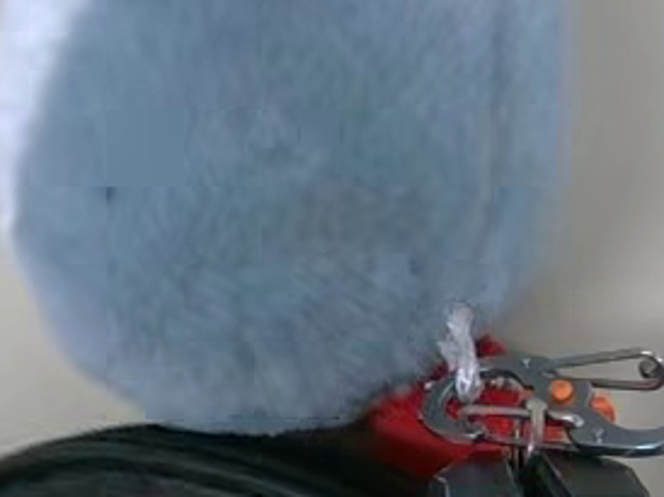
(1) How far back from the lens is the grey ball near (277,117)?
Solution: 9.8 centimetres
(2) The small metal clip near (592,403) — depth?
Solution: 9.3 centimetres
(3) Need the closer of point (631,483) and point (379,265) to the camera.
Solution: Point (631,483)
